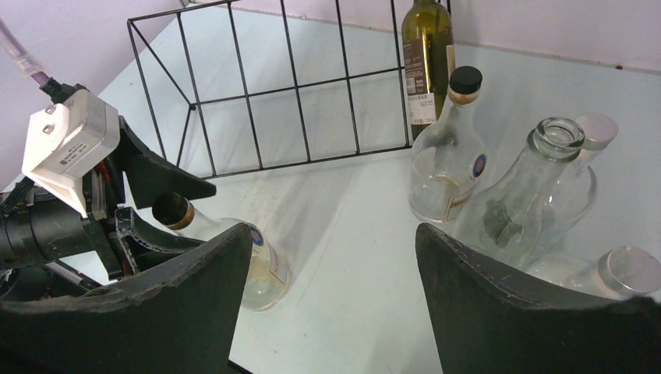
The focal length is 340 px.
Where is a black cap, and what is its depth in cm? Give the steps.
Pixel: (467, 75)
Opposite edges: (450, 79), (482, 79)
Span in the image = 482 - 450 = 32 px
True span: about 2.8 cm
Depth = focal length * true span / span in the image = 340 * 2.8 / 32 = 29.7 cm
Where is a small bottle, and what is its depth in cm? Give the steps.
Pixel: (448, 146)
Opposite edges: (414, 142), (484, 147)
Span in the image = sqrt((484 - 414)^2 + (147 - 142)^2) = 70 px
True span: about 8.0 cm
Depth = focal length * true span / span in the image = 340 * 8.0 / 70 = 38.9 cm
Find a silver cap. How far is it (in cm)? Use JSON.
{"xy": [598, 124], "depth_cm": 28.8}
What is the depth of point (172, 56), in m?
0.816
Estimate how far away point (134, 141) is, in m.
0.288
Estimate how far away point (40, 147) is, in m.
0.195
